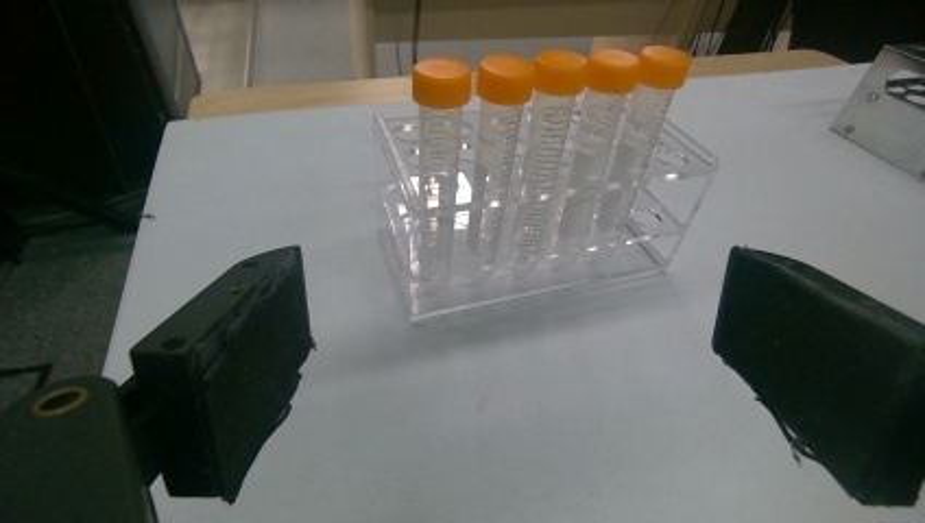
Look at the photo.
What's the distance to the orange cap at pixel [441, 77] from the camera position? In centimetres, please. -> 16.2
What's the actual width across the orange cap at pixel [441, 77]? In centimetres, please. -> 2.0
